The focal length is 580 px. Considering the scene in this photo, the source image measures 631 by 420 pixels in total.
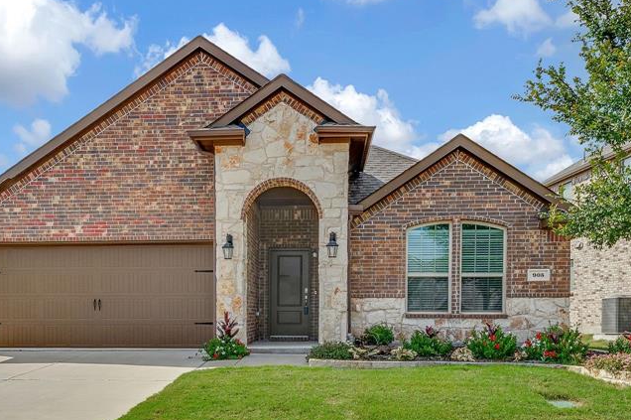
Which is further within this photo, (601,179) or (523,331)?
(523,331)

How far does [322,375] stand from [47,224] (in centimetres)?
754

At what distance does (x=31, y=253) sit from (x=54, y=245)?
22.2 inches

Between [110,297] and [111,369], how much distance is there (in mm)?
3098

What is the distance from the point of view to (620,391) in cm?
828

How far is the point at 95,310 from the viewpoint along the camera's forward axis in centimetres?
1271

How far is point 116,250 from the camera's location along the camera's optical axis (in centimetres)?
1279

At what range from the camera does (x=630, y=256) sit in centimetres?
2109

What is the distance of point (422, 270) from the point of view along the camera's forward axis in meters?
12.4

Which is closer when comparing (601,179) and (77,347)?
(601,179)

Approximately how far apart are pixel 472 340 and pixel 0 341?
403 inches

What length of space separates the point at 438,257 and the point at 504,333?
199cm

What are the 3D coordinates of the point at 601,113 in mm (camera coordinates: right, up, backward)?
(4648, 1575, -10074)

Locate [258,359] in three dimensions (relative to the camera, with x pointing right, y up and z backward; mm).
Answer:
(-1089, -2822, -10932)

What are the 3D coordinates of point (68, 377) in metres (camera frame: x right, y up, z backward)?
(-4.03, -2.74, -9.19)

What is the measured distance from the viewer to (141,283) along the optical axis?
1276 cm

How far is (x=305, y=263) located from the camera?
15.0m

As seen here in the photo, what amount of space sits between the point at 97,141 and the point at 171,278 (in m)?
3.52

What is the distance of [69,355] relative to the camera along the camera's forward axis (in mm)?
11573

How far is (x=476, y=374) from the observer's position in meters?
9.09

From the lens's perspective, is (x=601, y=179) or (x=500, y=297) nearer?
(x=601, y=179)
